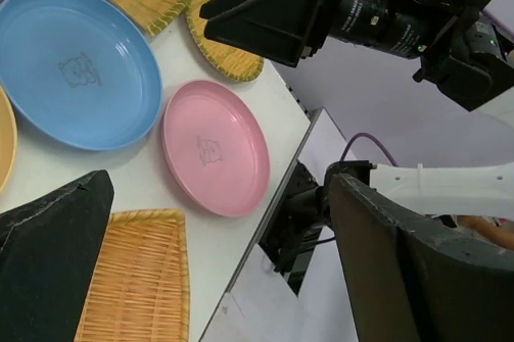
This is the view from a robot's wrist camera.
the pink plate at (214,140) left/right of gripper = left
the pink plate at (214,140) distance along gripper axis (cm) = 28.3
